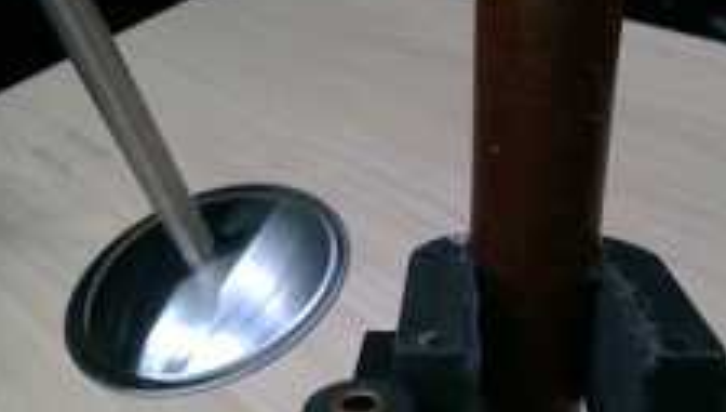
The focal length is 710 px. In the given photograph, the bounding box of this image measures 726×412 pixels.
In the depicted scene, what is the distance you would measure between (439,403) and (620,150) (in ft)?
1.126

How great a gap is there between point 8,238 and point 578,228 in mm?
440

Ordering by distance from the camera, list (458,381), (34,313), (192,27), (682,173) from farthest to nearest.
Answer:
(192,27)
(34,313)
(682,173)
(458,381)

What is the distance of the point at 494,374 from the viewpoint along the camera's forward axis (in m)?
0.089

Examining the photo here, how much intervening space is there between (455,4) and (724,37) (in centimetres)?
135.3

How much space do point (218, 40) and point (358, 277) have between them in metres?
0.312

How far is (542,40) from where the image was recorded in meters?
0.077

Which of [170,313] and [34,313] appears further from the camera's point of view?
[34,313]

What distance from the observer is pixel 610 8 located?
76 mm

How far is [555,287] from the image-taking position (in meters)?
0.084

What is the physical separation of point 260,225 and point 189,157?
107 millimetres

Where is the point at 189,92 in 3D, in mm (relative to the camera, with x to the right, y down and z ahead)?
(-124, -82, 539)

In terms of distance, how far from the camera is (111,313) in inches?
14.75

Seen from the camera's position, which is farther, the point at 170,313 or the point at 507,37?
the point at 170,313

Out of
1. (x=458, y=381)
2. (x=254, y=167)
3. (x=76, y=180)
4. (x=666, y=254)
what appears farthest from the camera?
(x=76, y=180)

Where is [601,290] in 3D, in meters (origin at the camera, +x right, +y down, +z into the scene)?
(0.029, 0.010, 0.082)

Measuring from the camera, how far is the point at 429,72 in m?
0.486

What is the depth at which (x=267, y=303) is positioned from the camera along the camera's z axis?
0.351m

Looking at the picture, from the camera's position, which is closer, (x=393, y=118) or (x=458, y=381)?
(x=458, y=381)

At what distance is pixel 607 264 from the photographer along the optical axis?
8.3 centimetres

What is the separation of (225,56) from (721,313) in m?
0.417

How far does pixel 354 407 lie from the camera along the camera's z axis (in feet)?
0.226

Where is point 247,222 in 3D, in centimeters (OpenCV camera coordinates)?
(-6.1, 0.9, 39.8)
